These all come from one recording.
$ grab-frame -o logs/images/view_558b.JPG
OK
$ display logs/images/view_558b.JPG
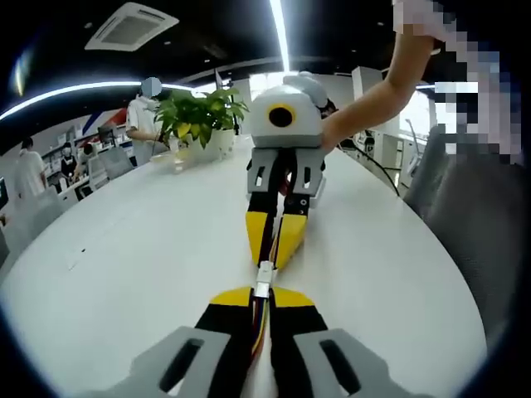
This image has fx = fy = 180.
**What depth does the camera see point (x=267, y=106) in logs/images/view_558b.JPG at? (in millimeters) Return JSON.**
{"answer_mm": 153}

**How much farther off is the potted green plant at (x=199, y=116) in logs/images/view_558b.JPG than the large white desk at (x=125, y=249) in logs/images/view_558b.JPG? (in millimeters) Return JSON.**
{"answer_mm": 320}

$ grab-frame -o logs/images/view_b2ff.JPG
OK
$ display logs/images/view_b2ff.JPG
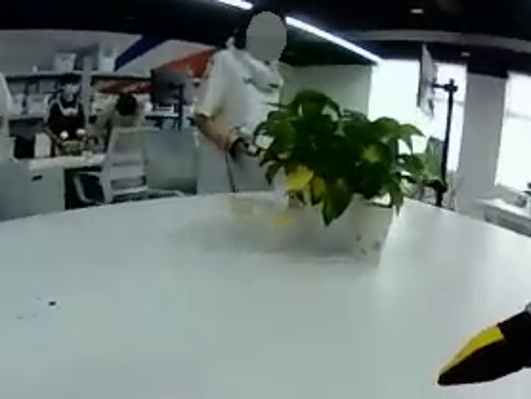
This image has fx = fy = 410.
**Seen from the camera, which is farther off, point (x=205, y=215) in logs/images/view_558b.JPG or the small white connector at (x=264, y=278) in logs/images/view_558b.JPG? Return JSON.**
{"answer": "point (x=205, y=215) in logs/images/view_558b.JPG"}

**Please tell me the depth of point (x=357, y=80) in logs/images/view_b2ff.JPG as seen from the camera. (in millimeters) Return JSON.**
{"answer_mm": 5870}

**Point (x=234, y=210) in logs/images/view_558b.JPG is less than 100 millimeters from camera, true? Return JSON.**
{"answer": false}

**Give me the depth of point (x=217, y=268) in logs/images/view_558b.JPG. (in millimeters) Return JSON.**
{"answer_mm": 173}

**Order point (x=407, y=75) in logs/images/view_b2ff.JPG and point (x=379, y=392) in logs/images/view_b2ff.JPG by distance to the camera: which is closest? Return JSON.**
{"answer": "point (x=379, y=392) in logs/images/view_b2ff.JPG"}

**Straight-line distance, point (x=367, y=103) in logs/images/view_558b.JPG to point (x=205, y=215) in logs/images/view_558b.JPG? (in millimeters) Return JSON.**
{"answer_mm": 342}

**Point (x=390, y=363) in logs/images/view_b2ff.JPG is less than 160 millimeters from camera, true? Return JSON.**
{"answer": false}

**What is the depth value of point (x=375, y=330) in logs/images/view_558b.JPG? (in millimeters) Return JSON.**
{"answer_mm": 89}

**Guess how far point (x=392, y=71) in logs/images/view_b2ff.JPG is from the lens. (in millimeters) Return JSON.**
{"answer_mm": 5660}

